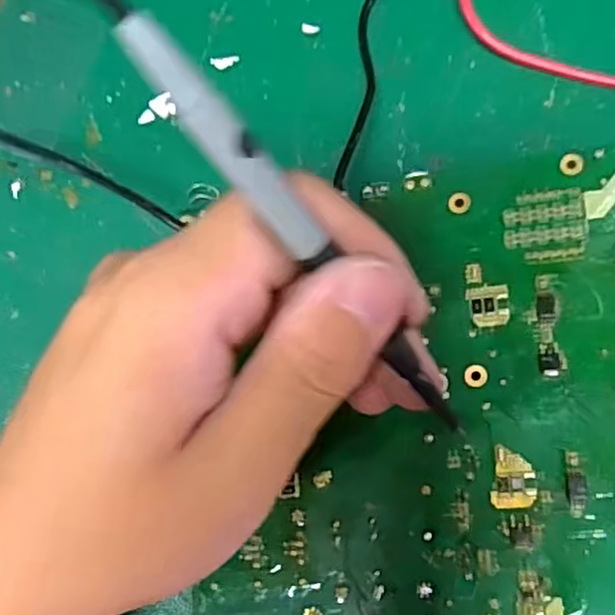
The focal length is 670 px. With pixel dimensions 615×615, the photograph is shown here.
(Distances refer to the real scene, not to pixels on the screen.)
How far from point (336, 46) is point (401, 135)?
48 mm

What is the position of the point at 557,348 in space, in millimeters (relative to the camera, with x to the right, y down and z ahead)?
(85, 15, 224)

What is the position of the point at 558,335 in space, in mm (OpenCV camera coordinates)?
(86, 11, 225)

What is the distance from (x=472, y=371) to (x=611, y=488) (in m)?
0.059

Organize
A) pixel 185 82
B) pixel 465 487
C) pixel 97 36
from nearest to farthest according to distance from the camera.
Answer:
1. pixel 185 82
2. pixel 465 487
3. pixel 97 36

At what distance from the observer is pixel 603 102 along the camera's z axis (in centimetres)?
28.5

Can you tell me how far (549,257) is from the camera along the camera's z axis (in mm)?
233

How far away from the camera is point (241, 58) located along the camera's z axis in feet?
1.016

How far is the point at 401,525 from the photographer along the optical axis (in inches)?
8.68

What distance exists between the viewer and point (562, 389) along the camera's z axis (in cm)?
22.1

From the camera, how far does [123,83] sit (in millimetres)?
315

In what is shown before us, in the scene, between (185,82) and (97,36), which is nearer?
(185,82)

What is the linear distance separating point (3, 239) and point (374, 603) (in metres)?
0.220

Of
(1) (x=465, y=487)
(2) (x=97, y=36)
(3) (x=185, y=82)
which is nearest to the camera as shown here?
(3) (x=185, y=82)

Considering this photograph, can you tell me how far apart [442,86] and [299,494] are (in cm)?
17.9

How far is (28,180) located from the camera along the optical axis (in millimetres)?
307

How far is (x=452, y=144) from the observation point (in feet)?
0.952

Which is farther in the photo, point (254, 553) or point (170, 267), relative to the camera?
point (254, 553)

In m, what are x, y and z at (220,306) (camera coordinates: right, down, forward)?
(-0.018, 0.001, 0.146)

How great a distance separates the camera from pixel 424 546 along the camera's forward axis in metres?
0.217

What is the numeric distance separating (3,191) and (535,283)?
225 mm

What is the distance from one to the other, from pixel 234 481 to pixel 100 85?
0.229m

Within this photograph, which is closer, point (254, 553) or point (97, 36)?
point (254, 553)
